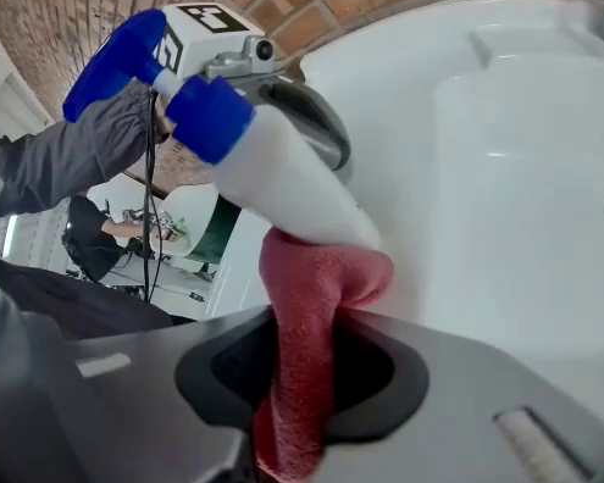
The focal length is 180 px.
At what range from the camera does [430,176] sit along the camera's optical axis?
0.13m

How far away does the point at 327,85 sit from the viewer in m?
0.24

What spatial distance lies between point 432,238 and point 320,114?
13.1 cm

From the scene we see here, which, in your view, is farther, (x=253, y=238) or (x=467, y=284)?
(x=253, y=238)

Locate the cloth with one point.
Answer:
(306, 323)

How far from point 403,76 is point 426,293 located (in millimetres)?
257

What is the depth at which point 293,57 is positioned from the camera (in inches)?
10.11

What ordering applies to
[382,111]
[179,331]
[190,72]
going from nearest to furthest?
[179,331] < [190,72] < [382,111]

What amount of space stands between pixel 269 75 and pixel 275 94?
21 mm

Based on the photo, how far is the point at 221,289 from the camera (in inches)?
8.54

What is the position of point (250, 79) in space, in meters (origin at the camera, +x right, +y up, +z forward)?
(-0.042, 0.128, 0.112)

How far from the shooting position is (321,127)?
0.12 meters

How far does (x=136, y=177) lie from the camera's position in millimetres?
1864

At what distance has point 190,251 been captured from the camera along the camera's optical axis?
3.770 feet

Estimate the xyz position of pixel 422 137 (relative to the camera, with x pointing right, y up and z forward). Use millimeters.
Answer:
(114, 95, 136)

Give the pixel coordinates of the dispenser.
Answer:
(288,184)

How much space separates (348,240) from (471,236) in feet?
0.34

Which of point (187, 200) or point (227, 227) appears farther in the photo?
point (187, 200)

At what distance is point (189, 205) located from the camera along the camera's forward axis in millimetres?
1328
